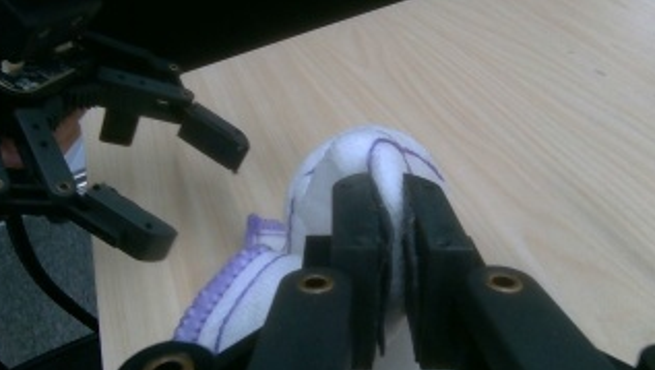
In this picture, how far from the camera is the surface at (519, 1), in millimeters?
about 426 mm
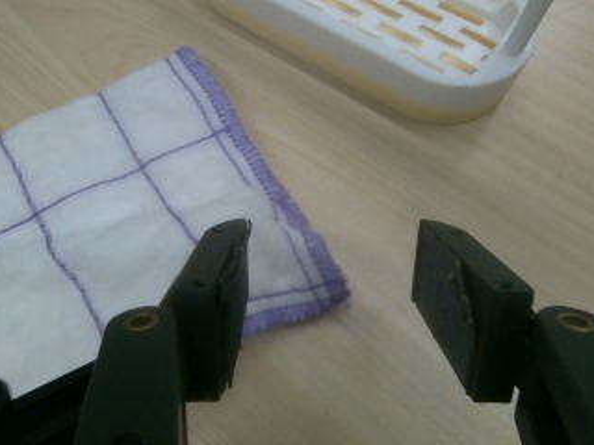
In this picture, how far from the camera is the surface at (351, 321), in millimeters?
about 148 mm
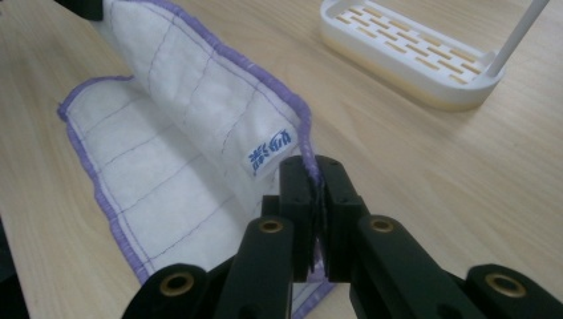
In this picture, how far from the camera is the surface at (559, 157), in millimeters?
about 199 mm
